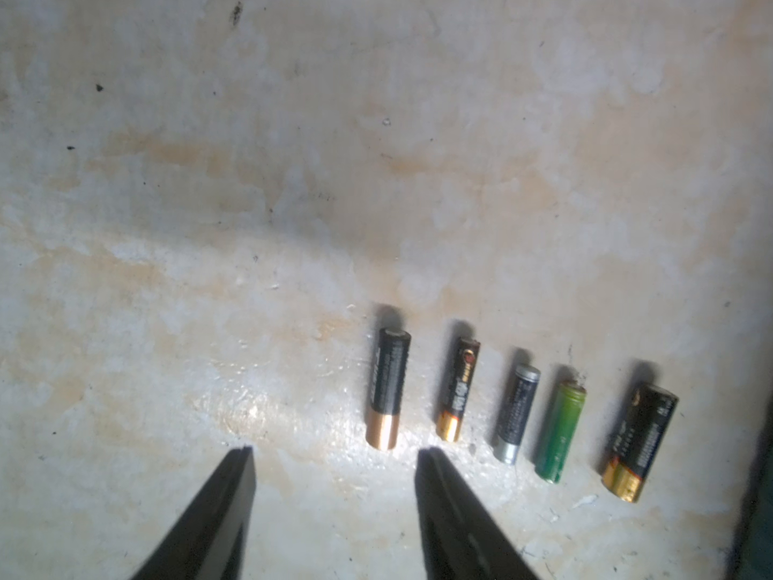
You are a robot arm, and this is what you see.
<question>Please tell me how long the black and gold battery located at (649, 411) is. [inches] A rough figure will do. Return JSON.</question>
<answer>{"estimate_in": 2}</answer>
